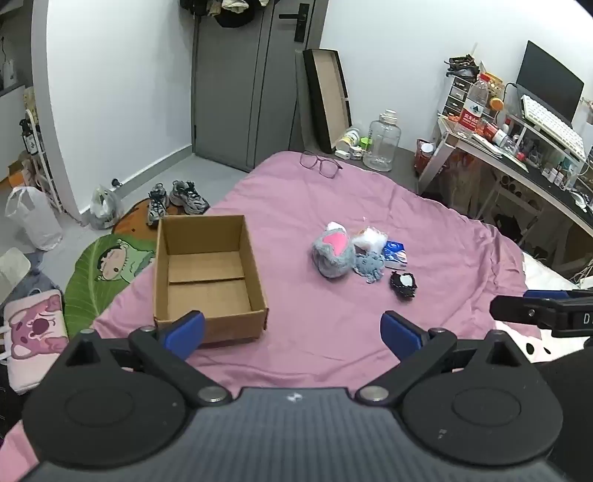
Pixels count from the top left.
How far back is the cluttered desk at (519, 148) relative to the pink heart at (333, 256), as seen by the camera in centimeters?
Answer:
23.8
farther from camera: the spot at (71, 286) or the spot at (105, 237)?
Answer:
spot at (105, 237)
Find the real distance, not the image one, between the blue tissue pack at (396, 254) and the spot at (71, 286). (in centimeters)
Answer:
120.5
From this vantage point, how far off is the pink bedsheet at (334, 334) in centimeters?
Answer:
44.4
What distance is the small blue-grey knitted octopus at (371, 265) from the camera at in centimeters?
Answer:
53.8
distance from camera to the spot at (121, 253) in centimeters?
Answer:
105.6
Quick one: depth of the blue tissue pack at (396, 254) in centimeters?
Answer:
56.7
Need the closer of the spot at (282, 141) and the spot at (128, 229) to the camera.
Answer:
spot at (128, 229)
